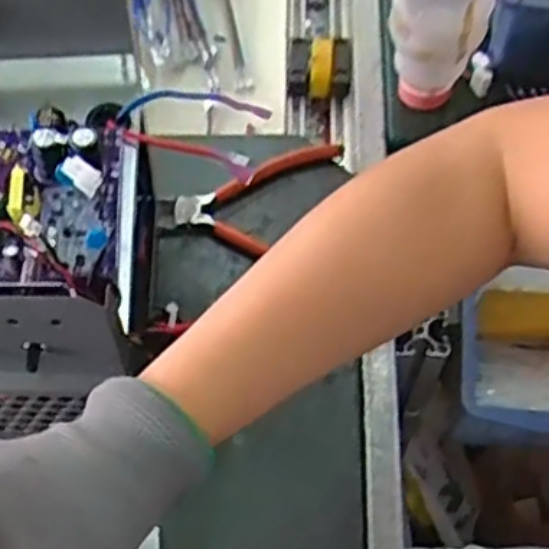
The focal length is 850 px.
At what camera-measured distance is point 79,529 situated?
265 mm

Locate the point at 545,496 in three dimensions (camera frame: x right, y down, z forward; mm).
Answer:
(377, 313, 1197)

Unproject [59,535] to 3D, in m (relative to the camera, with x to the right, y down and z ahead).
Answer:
(-0.069, 0.084, 0.261)

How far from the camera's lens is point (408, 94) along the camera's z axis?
27.15 inches

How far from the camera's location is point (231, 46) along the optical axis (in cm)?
84.5

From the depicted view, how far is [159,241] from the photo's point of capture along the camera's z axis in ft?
2.040

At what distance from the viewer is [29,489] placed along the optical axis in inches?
10.22

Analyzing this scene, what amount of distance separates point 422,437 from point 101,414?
2.212 ft

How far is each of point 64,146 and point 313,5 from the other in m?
0.478

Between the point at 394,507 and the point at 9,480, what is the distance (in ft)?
1.062

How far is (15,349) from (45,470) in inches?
5.81

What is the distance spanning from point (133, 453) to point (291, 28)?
615 millimetres

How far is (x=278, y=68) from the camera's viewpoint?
809 mm

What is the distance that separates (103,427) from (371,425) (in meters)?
0.289

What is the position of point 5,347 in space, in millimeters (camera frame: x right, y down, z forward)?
(-131, 35, 402)

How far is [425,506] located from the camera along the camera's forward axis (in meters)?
0.992

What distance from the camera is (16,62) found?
20.25 inches

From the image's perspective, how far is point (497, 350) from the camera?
701mm
